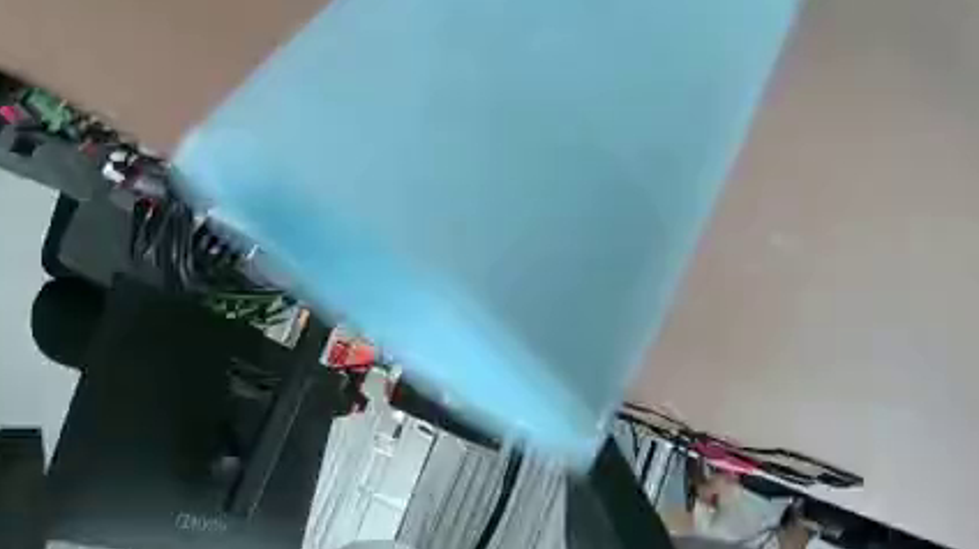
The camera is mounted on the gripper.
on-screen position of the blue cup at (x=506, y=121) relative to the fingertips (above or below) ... above
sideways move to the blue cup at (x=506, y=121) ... 27 millimeters to the right
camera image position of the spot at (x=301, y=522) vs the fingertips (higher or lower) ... lower
